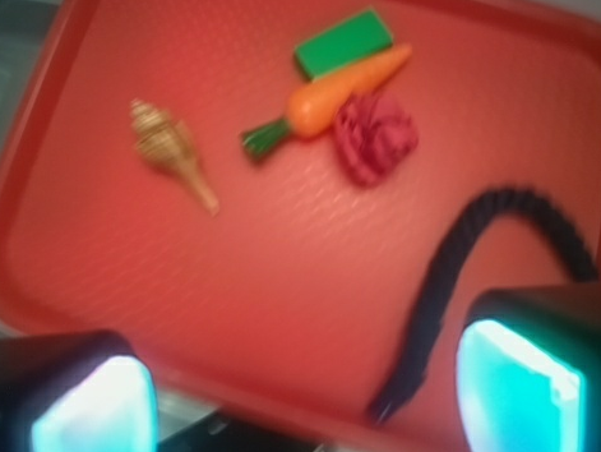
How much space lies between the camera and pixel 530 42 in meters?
0.28

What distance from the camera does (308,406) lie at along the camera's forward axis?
9.76 inches

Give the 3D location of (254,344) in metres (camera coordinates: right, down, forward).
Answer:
(-0.028, 0.072, 0.258)

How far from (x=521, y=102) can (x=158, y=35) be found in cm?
25.4

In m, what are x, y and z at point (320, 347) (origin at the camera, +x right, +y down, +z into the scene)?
(0.012, 0.074, 0.256)

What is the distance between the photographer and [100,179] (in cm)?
27.6

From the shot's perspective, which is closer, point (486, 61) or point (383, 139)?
point (383, 139)

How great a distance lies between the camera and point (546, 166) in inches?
10.42

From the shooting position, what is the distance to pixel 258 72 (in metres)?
0.28

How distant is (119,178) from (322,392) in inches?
7.37

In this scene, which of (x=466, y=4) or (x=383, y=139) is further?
(x=466, y=4)

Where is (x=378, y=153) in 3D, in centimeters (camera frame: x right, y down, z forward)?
(4.4, -4.0, 23.5)

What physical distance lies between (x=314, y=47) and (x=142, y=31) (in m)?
0.12

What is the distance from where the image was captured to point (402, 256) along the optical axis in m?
0.26

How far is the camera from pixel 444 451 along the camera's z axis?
0.24m

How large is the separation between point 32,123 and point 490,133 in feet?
1.01

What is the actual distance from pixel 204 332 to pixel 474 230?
17.3 cm

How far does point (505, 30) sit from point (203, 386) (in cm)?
30.6

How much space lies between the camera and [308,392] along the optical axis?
0.832 ft

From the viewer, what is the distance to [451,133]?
0.886 ft

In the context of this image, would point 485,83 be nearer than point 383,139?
No
